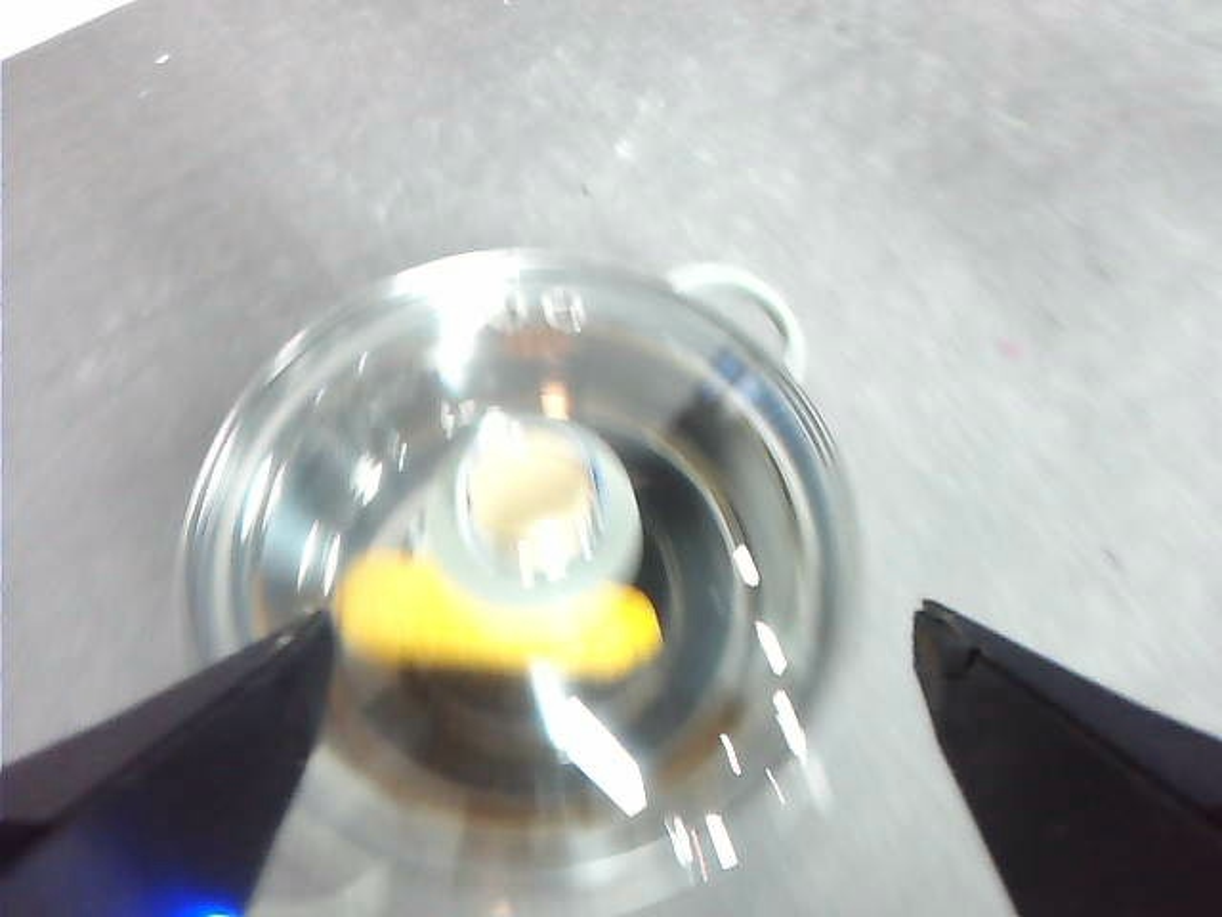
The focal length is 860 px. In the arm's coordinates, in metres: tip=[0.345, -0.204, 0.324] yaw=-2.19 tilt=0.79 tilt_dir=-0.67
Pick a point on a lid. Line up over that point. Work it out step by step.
Lid: pixel (516, 553)
Where the gripper would land: (595, 790)
Error right in the image ≈ -0.026 m
Error up in the image ≈ 0.052 m
Image right, in the arm's axes = (cos(yaw), sin(yaw)) = (cos(-2.19), sin(-2.19)) = (-0.580, -0.814)
Image up, in the arm's axes = (-sin(yaw), cos(yaw)) = (0.814, -0.580)
Move = error right · image right + error up · image up = -0.026 · (-0.580, -0.814) + 0.052 · (0.814, -0.580) = (0.057, -0.009) m
New position = tip + move = (0.345, -0.204) + (0.057, -0.009) = (0.402, -0.213) m
Distance to move = √(0.057² + (-0.009)²) = 0.058 m
Lined up before the move (within 0.02 m)? 0.058 ≥ 0.02, so no
